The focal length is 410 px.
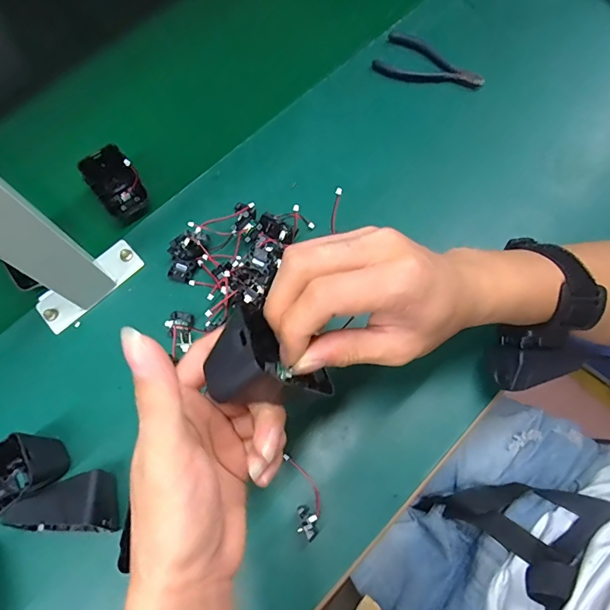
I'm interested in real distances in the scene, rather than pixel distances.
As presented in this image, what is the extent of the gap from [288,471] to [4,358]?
0.929ft

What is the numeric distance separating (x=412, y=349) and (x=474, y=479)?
0.909ft

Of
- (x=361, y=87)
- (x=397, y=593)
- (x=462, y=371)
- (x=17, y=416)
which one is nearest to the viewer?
(x=462, y=371)

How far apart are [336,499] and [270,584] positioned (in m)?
0.075

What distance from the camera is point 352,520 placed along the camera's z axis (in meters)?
0.320

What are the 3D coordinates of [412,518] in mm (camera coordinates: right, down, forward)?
(121, 239, 462)

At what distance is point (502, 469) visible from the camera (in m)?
0.419

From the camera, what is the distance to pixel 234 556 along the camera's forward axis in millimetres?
217

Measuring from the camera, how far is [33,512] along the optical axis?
304 mm

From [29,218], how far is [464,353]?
1.114 ft

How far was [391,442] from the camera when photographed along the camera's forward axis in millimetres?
335

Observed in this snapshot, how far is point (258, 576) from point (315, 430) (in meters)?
0.112

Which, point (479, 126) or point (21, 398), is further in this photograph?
point (479, 126)

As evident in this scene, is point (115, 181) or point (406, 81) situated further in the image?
point (406, 81)

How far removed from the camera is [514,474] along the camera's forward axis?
16.38 inches

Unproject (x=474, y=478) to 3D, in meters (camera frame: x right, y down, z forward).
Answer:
(0.173, 0.177, 0.423)

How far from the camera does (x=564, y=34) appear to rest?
52.5 centimetres

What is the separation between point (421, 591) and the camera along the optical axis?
0.421m

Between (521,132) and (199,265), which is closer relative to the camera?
(199,265)

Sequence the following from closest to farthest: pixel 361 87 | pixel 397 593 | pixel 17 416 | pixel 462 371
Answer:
pixel 462 371 < pixel 17 416 < pixel 397 593 < pixel 361 87

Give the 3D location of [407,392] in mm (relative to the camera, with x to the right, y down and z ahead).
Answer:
(85, 72, 344)

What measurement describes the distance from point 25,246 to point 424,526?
1.512 ft

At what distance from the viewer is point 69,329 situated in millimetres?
391
